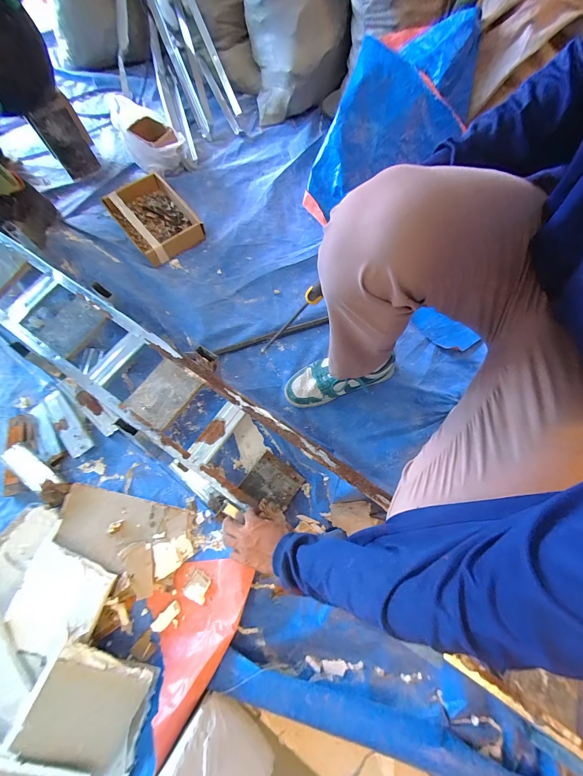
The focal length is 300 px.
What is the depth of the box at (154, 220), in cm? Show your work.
Edge pixels: (128, 184), (182, 253)
True span ≈ 27.4 cm
Span in pixels = √((182 − 128)² + (253 − 184)²) = 88 px
Distance from the camera = focal length × true span / span in pixels = 300 × 27.4 / 88 = 93.4 cm
